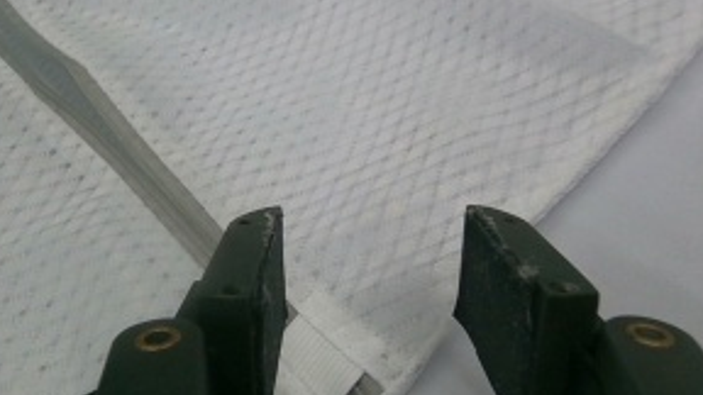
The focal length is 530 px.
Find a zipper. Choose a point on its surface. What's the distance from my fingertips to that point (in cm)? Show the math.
Where the fingertips would meet: pixel (384, 274), depth ≈ 11.2 cm
Zipper: pixel (62, 81), depth ≈ 20.3 cm
Ahead = object depth - fingertip depth = 20.3 - 11.2 = 9.1 cm
Right of the fingertips ≈ -11.7 cm
Down from the fingertips ≈ -6.7 cm
Distance = √(ahead² + right² + down²) = √(9.1² + (-11.7)² + (-6.7)²) = 16.3 cm
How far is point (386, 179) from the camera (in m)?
0.161
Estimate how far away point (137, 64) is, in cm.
20.3
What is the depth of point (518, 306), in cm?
8.2
